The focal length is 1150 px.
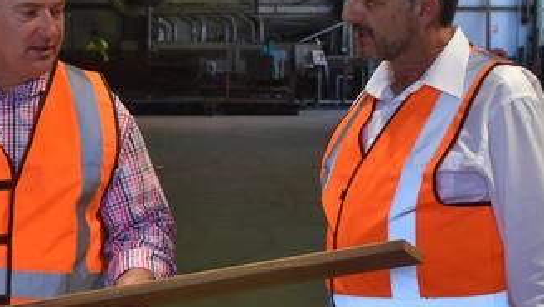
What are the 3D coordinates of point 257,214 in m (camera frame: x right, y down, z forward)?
(-0.15, 0.64, 12.07)

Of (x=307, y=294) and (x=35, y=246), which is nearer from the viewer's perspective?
(x=35, y=246)

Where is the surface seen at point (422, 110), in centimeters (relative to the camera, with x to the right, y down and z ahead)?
(33, -9, 254)

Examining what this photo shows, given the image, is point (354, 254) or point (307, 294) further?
point (307, 294)

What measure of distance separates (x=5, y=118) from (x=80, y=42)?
34146mm

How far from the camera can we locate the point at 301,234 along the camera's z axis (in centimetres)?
1086

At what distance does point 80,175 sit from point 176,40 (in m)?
33.5

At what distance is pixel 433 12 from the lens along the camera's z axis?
2.56 meters

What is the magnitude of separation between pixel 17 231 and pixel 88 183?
0.20 meters

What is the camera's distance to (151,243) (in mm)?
2631

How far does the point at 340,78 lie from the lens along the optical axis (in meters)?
33.0

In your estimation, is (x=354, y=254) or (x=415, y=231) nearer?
(x=354, y=254)

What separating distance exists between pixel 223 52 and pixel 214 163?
17098 mm

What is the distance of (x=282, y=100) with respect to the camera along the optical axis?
2912 centimetres

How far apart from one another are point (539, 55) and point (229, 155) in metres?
18.3

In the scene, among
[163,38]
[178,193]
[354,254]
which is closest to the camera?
[354,254]

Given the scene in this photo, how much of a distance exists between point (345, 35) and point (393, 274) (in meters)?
33.0

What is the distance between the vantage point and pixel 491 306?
2.47 m

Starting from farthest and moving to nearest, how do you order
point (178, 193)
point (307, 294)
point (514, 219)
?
point (178, 193) → point (307, 294) → point (514, 219)

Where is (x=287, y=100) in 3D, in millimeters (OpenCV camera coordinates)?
(393, -1340, 29110)

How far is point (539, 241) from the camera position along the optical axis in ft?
7.82

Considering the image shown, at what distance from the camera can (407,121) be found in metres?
2.54

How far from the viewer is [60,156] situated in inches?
99.9
